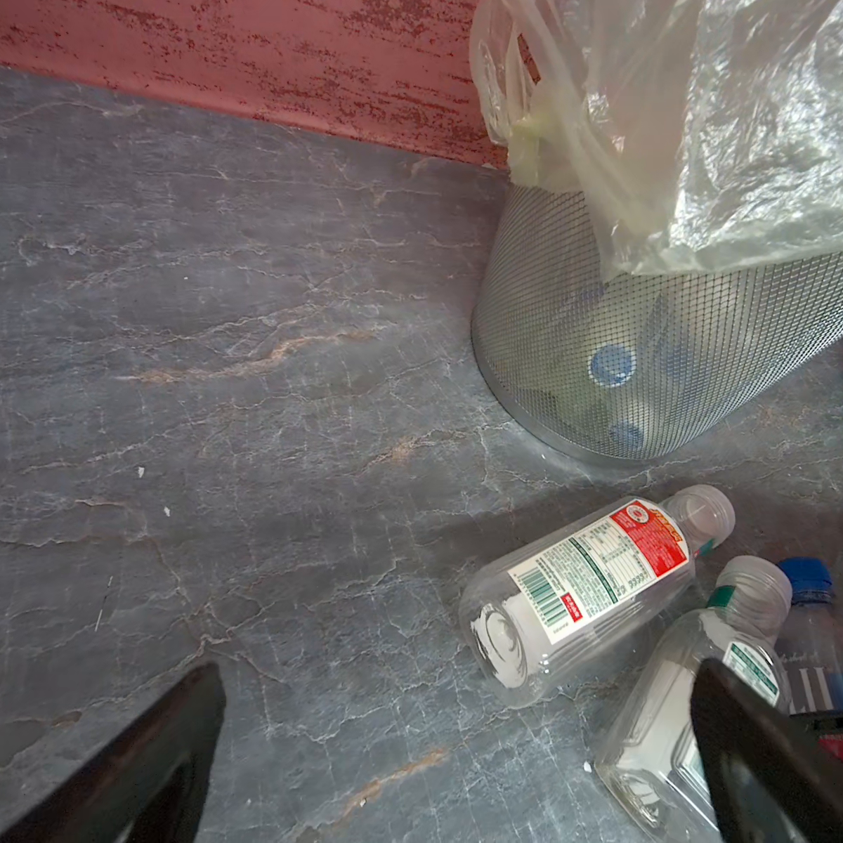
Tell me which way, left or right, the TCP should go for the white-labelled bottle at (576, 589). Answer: My answer: right.
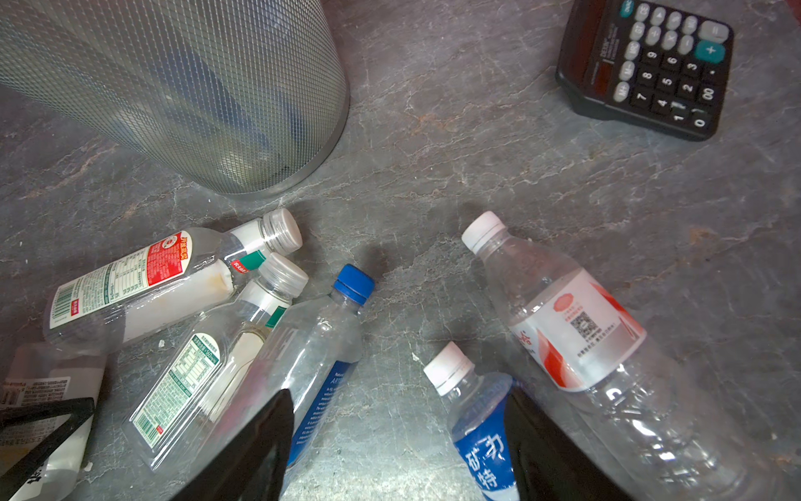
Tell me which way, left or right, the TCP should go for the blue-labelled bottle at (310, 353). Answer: My answer: left.
